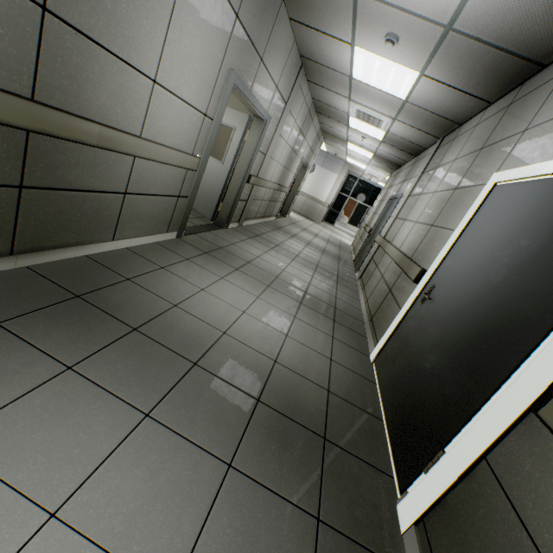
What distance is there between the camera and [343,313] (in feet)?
13.6

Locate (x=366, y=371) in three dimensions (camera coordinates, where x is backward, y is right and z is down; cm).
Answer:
(-286, 93, 99)

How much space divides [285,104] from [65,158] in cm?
454

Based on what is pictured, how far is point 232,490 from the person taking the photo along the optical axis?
1304 mm

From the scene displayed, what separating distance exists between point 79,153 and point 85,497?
214 centimetres

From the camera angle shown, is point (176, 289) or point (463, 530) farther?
point (176, 289)

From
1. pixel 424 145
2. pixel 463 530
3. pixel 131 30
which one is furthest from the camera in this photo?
pixel 424 145

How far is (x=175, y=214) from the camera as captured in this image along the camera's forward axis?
144 inches

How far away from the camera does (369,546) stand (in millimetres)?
1345

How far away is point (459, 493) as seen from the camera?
1299 millimetres

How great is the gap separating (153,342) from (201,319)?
0.54m

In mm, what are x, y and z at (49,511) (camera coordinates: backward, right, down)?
(-986, -809, 836)

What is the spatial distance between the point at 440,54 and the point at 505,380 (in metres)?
3.59

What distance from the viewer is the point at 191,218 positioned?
5.17 m

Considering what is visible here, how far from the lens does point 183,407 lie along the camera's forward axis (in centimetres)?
158

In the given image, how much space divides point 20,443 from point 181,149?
2.89 meters

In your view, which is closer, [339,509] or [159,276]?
[339,509]

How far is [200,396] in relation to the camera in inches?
67.1

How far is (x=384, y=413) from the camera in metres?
2.27

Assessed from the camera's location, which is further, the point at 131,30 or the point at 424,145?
the point at 424,145

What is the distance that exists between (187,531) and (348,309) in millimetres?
3636

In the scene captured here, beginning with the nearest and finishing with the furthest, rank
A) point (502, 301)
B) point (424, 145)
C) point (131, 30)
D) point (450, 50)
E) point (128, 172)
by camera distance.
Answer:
point (502, 301), point (131, 30), point (128, 172), point (450, 50), point (424, 145)

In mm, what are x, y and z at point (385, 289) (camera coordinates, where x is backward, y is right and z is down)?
(-4016, 1587, 195)
